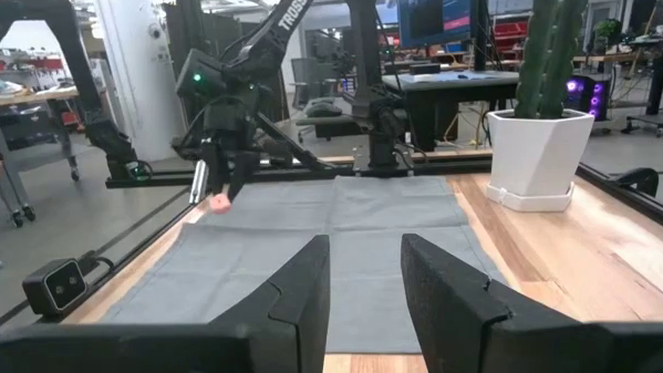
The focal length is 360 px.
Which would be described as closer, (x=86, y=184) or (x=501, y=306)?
(x=501, y=306)

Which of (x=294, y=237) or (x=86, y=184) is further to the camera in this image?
(x=86, y=184)

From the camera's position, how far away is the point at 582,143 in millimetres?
501

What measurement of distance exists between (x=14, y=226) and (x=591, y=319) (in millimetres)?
3647

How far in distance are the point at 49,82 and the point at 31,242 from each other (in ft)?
6.124

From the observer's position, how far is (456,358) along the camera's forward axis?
69 mm

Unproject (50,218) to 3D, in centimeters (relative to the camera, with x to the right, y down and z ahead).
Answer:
(-226.5, 25.8, 286.2)

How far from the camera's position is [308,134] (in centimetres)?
113.8

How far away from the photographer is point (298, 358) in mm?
58

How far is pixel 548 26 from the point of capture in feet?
1.562

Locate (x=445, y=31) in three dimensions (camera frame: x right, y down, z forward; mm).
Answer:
(338, -460, 1058)

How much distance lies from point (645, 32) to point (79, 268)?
5077 mm

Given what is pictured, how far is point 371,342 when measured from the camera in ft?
1.073

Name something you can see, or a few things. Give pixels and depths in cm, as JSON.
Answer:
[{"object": "grey cloth", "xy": [362, 267], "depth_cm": 44.1}]

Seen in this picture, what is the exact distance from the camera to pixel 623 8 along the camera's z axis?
3850mm

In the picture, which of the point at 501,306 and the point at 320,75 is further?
the point at 320,75

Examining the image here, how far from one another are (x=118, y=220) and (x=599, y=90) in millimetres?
4824

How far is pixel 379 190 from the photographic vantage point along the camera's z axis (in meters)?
0.674
